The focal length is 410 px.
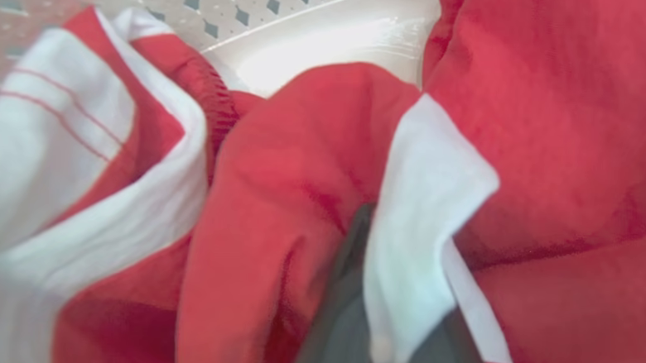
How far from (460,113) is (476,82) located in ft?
0.034

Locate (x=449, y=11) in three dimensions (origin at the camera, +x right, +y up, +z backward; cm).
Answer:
(4.3, 5.9, -13.4)

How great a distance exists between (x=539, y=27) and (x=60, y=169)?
130mm

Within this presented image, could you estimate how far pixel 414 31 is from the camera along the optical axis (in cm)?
17.6

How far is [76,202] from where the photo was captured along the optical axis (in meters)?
0.114

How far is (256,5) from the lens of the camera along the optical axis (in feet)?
0.489

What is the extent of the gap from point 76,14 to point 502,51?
0.118 m

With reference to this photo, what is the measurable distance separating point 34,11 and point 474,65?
0.385 ft

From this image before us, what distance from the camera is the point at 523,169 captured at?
0.351ft

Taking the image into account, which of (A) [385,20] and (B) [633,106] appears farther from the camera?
(A) [385,20]

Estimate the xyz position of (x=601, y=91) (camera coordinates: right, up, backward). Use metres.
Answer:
(0.073, 0.024, -0.095)

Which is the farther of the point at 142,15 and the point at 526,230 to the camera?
the point at 142,15

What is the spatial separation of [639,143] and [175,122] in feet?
0.427

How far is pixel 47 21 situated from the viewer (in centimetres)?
11.8

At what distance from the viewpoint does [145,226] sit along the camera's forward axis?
11.6cm

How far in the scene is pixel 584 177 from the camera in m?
0.100

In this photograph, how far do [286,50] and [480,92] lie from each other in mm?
91

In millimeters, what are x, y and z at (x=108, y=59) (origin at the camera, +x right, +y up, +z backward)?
(-59, 34, -124)

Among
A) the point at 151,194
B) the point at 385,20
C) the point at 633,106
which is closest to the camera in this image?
the point at 633,106

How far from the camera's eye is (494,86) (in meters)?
0.113

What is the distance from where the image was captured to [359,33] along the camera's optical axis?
0.577 ft

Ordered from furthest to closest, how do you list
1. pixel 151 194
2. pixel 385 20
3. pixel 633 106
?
pixel 385 20, pixel 151 194, pixel 633 106

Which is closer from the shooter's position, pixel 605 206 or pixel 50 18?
pixel 605 206
